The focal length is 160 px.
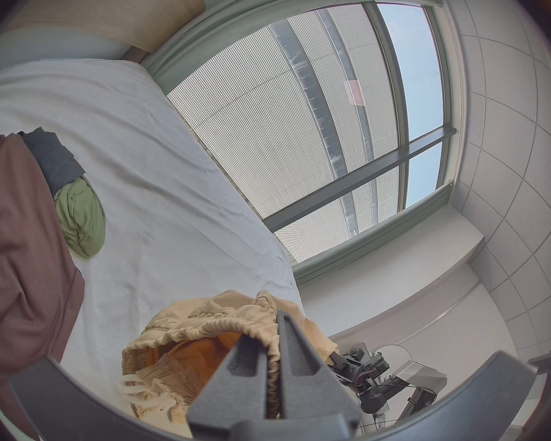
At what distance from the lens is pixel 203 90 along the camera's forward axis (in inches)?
33.04

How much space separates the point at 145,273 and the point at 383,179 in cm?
203.6

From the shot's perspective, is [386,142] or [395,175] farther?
[395,175]

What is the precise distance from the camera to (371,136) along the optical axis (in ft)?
4.35

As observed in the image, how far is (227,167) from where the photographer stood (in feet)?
4.03

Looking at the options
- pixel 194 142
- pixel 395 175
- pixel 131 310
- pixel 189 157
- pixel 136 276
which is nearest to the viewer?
pixel 131 310

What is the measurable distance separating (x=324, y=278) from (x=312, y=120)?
1.89 m

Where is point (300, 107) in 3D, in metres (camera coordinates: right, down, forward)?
(0.190, -0.826, 1.065)

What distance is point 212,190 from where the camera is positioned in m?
0.79

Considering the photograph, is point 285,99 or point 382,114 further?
point 382,114

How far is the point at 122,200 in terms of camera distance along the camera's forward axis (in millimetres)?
289

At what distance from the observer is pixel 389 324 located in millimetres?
1838

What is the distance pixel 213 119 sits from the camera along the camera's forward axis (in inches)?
38.59

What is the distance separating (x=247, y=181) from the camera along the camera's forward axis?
1354mm

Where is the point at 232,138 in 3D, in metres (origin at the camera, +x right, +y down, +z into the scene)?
(-0.303, -0.594, 1.100)

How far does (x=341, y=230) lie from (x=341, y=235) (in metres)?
0.11

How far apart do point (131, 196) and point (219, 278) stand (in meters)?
0.35

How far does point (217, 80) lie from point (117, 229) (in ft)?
3.53

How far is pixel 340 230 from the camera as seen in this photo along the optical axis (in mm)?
1869

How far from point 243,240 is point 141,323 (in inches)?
25.58

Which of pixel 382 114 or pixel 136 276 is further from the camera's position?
pixel 382 114

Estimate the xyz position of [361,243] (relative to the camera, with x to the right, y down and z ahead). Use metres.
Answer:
(1.062, 0.275, 1.901)

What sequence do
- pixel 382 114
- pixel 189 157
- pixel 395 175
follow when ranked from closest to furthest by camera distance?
pixel 189 157, pixel 382 114, pixel 395 175
